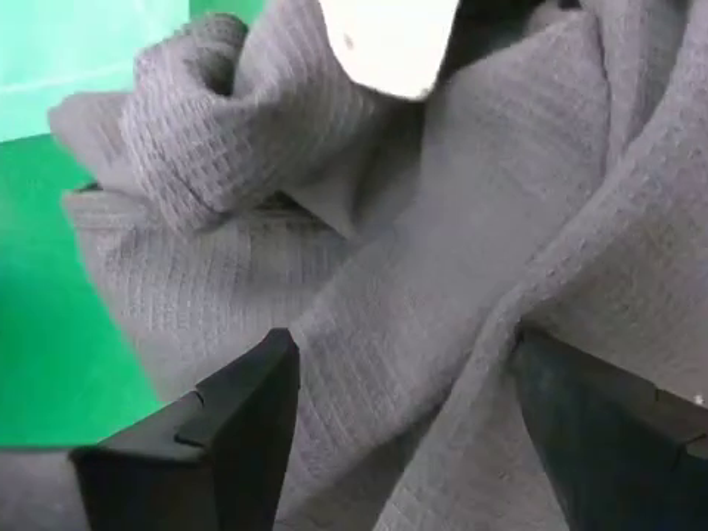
Which one is farther, camera-wise: pixel (3, 211) or pixel (303, 31)? Tell me briefly. -> The more distant is pixel (3, 211).
How far is pixel (3, 211) located from the dark grey waffle towel near (477, 252)? Tell me briefly. -> Around 8.1 inches.
Tell me the distance between the camera and pixel (686, 90). Tell me briefly. -> That's 3.7 inches.
